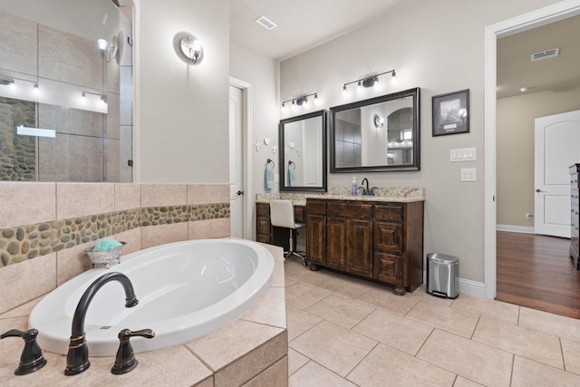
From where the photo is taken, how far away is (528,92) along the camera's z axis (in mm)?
4754

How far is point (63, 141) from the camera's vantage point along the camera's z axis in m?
1.45

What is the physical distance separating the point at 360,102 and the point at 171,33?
2.01 metres

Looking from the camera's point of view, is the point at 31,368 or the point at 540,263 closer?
the point at 31,368

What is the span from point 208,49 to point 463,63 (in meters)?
2.19

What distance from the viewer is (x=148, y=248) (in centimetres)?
165

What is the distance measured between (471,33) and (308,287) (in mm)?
2692

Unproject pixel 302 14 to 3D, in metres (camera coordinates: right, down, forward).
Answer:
(0.13, -1.91, 2.78)

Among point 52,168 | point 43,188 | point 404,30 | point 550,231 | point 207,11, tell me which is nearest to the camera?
point 43,188

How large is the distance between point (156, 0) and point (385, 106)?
2.24m

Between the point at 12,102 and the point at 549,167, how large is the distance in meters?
6.60

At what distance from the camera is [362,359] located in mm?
1444

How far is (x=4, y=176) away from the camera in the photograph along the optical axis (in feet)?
3.32

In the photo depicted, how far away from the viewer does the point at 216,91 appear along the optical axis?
2107 mm

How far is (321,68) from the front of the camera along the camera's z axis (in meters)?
3.39

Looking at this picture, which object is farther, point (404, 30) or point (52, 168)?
point (404, 30)

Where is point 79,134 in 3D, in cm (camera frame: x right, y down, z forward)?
(-124, -35, 154)

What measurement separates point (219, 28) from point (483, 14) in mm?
2224

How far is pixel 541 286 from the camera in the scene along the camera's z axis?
2.39 meters

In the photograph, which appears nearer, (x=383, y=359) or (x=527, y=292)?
(x=383, y=359)

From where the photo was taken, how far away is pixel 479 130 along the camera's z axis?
2.23 meters

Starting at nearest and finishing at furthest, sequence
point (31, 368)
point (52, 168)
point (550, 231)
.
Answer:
1. point (31, 368)
2. point (52, 168)
3. point (550, 231)

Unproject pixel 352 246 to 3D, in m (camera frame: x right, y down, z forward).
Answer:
(0.61, 0.52, 2.55)
